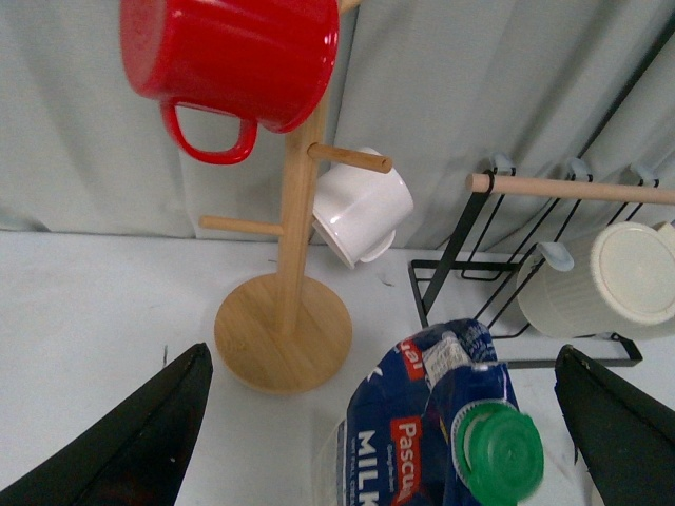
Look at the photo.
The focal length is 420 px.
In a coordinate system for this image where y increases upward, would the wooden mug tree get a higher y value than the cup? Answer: no
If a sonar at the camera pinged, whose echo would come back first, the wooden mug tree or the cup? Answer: the cup
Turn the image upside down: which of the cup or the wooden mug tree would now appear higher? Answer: the wooden mug tree
